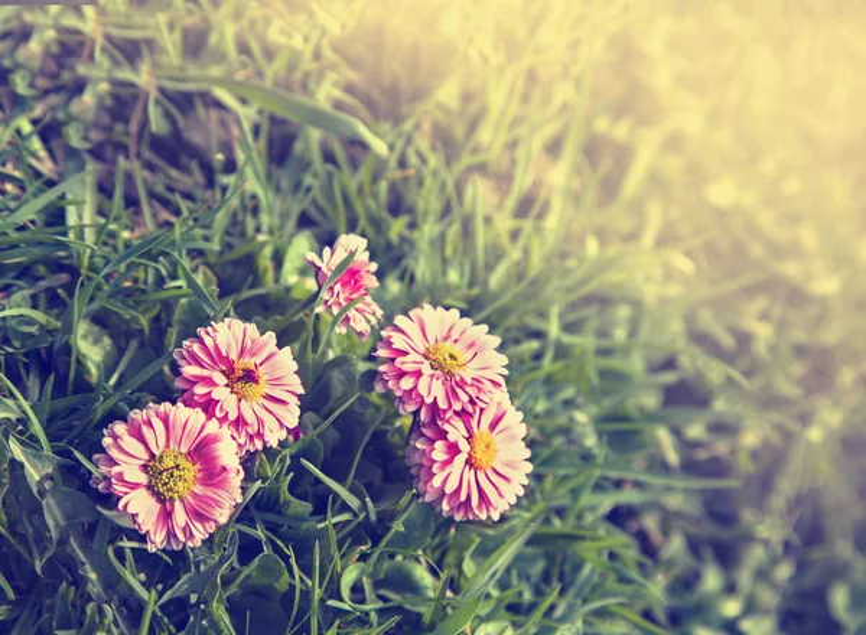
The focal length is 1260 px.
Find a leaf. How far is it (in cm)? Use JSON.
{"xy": [303, 111], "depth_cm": 43.1}
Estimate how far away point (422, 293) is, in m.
0.43
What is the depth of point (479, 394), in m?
0.35
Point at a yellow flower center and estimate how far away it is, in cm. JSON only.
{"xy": [171, 475], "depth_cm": 33.0}
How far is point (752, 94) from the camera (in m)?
0.56
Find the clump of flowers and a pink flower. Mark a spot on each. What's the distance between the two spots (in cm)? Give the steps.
Clump of flowers: pixel (456, 412), depth ≈ 35.5 cm
Pink flower: pixel (171, 474), depth ≈ 33.0 cm
Gap across the image ≈ 7.7 cm
Depth gap = 35.5 - 33.0 = 2.5 cm
Straight-line distance = sqrt(gap across the image^2 + depth gap^2) = sqrt(7.7^2 + 2.5^2) = 8.1 cm
